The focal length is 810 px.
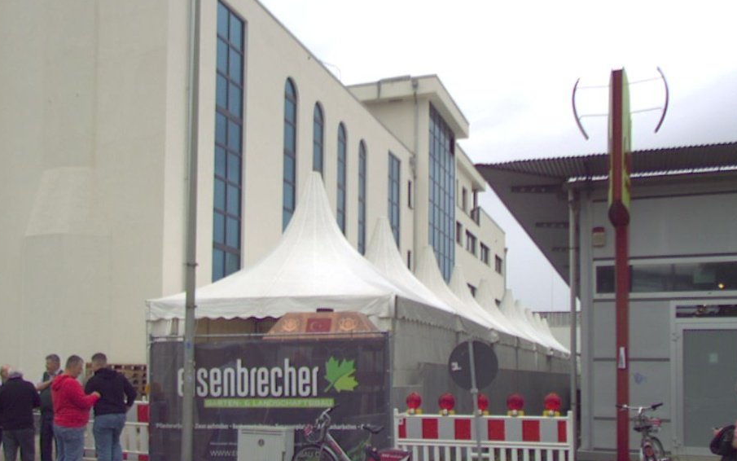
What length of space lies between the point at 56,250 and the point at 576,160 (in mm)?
11491

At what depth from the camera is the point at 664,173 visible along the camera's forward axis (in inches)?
560

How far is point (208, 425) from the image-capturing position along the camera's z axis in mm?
10816

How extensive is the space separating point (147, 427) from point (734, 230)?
32.6 ft

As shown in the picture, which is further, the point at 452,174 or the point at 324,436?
the point at 452,174

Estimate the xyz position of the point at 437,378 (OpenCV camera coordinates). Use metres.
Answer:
(1.31, 2.73, 15.43)

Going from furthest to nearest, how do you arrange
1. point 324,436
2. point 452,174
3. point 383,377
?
point 452,174 > point 383,377 > point 324,436

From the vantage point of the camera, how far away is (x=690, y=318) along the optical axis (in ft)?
46.0

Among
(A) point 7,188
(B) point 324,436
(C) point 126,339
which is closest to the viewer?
(B) point 324,436

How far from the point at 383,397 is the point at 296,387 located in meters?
1.17

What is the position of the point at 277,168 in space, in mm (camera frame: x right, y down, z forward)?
(-2767, -1800, 24612)

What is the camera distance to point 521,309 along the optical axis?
46459 mm

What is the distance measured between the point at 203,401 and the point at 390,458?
2.93 metres

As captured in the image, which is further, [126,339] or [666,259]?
[126,339]

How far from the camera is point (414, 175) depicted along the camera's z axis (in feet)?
132

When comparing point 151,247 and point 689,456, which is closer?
point 689,456

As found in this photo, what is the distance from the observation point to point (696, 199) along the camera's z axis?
1437 cm

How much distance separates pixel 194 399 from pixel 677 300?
8311 millimetres

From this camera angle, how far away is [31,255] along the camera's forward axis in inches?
724

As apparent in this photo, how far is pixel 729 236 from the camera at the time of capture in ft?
46.2

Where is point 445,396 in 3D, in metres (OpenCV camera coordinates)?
(1.49, 3.18, 15.98)

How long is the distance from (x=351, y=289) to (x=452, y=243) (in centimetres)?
3110

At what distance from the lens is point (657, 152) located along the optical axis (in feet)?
43.4
